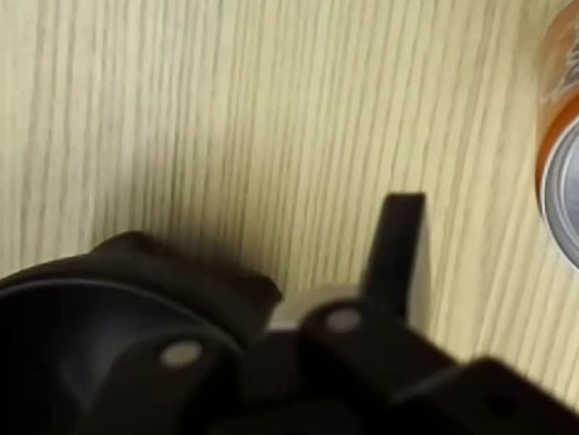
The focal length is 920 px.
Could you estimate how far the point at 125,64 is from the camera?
1.139 feet

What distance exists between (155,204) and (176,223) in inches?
0.41

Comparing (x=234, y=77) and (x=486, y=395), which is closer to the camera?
(x=486, y=395)

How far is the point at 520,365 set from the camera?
35.4 cm

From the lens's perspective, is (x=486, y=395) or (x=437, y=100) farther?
(x=437, y=100)

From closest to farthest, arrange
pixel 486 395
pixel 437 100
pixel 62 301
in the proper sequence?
pixel 486 395
pixel 437 100
pixel 62 301

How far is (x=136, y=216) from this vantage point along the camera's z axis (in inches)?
14.68

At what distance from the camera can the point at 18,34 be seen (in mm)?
353

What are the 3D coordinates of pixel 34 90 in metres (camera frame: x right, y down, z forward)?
(-0.089, -0.047, 0.361)

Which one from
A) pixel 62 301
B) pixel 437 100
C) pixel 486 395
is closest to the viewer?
pixel 486 395

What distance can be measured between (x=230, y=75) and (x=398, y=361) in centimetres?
24.1

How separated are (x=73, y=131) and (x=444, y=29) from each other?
0.144 m

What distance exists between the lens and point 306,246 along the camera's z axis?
14.10 inches

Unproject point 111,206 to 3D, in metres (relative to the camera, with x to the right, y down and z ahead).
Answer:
(-0.065, -0.005, 0.373)

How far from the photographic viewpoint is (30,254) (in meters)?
0.392

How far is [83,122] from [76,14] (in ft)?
0.132

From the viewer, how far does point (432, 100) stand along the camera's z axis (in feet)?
1.052

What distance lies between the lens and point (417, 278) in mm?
138

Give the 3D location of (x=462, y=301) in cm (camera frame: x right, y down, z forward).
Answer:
(6.5, 3.2, 34.9)

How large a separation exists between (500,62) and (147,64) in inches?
4.94

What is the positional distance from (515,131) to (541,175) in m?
0.114

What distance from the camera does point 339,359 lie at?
112 millimetres
